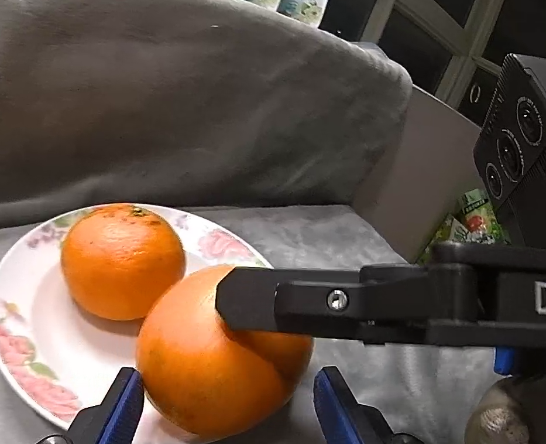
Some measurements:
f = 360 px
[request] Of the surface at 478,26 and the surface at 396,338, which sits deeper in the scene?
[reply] The surface at 478,26
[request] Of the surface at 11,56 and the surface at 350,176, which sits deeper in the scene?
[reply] The surface at 350,176
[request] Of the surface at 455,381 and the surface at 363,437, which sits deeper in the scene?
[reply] The surface at 455,381
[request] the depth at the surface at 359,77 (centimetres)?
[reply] Roughly 35.2 centimetres
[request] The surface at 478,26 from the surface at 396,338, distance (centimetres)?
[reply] Roughly 212.1 centimetres
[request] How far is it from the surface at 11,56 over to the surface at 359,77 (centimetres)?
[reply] Roughly 31.4 centimetres
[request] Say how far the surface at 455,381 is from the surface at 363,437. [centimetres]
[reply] Roughly 23.1 centimetres
